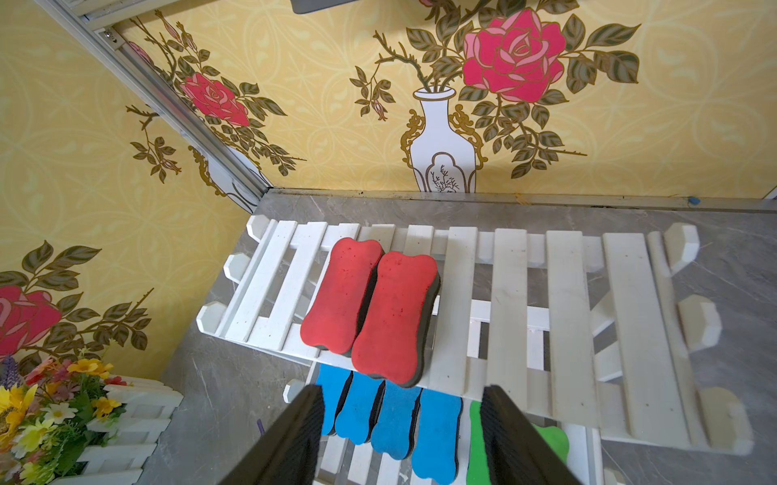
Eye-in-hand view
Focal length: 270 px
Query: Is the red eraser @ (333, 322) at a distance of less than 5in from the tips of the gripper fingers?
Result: Yes
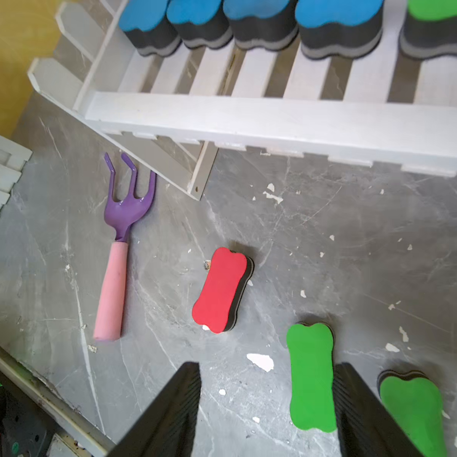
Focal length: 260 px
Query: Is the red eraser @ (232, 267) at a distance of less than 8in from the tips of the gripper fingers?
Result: Yes
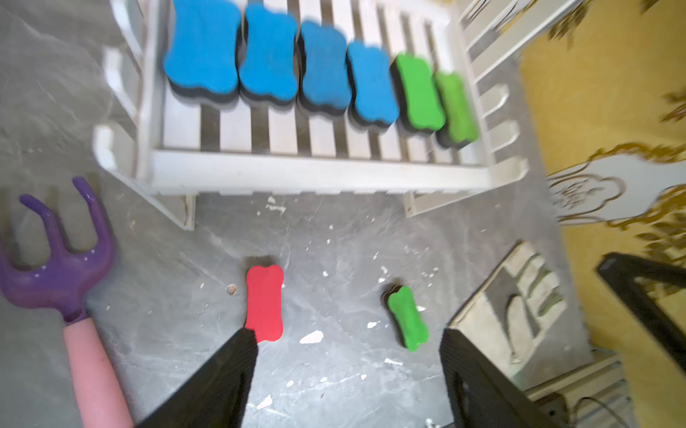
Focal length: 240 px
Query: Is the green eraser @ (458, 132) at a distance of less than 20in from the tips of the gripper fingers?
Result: Yes
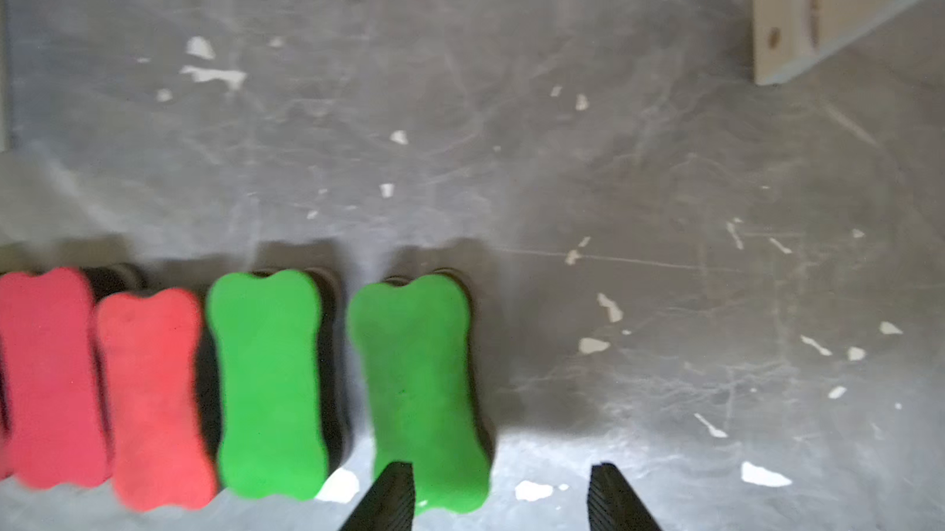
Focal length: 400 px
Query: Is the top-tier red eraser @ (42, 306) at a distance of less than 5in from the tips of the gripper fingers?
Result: No
